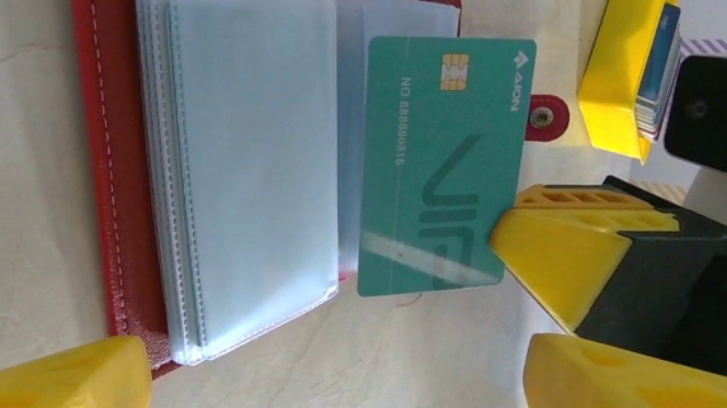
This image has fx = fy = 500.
1. Looking at the wrist camera feed, what's the up/down separation between the teal card @ 440,166 and the gripper's pointing line? Tell me briefly.
Shift 0.5 centimeters up to line up.
2. Camera view: the teal card @ 440,166 left or right of the gripper? Tell me briefly.
My answer: right.
3. Work out how the tool tip must move in its own frame to touch the card holder @ 103,121. Tell me briefly.
You'd move 5.1 centimeters to the left, 3.5 centimeters up and 3.6 centimeters forward.
4. How much more must the gripper move forward for its fingers to be level with the teal card @ 440,166? Tell me briefly.
About 7.6 centimeters along the axis.
